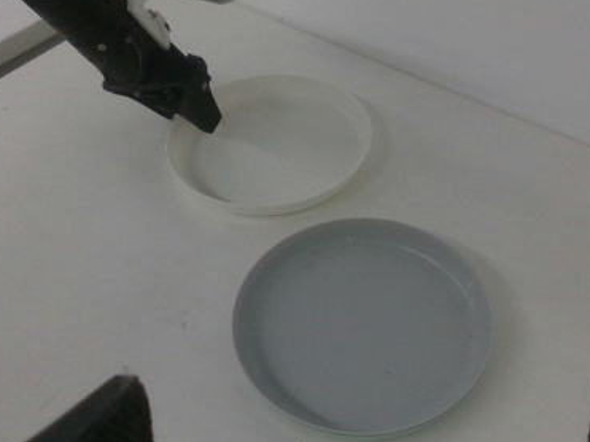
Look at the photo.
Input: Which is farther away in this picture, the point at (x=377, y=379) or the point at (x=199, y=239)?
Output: The point at (x=199, y=239).
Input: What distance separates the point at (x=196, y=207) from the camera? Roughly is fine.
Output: About 625 millimetres.
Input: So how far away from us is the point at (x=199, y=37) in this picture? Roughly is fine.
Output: About 823 millimetres.
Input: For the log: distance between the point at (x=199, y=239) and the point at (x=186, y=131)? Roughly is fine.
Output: About 132 millimetres.
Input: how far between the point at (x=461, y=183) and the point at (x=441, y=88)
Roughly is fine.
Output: About 141 millimetres.
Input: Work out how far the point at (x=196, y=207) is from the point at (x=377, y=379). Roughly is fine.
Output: About 231 millimetres.
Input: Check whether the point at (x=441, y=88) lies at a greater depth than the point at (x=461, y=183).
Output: Yes.
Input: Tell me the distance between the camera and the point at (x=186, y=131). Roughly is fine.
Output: About 683 millimetres.
